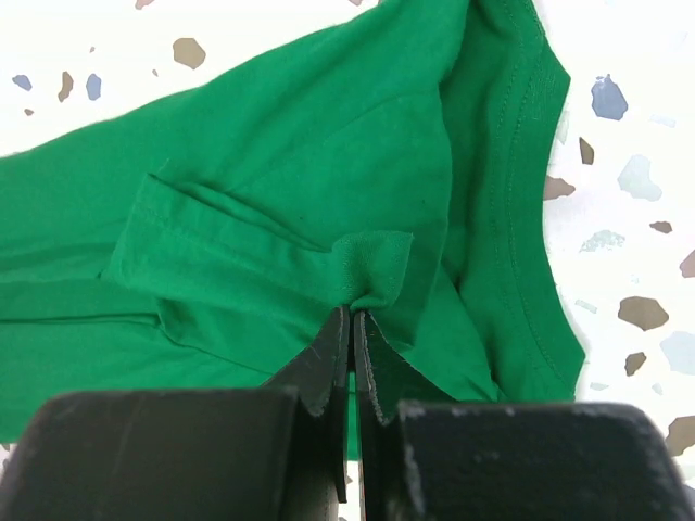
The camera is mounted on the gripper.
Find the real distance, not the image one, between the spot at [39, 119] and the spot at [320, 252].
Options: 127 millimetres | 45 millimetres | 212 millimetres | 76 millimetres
212 millimetres
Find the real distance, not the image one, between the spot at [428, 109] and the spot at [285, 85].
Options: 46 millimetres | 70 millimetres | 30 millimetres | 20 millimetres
70 millimetres
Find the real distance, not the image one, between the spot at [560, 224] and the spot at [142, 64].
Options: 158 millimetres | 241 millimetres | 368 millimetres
241 millimetres
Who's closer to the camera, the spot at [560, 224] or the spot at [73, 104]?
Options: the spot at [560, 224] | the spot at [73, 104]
the spot at [560, 224]
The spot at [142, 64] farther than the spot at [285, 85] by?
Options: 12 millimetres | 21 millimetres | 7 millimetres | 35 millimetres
35 millimetres
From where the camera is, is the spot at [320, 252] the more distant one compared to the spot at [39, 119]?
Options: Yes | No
No
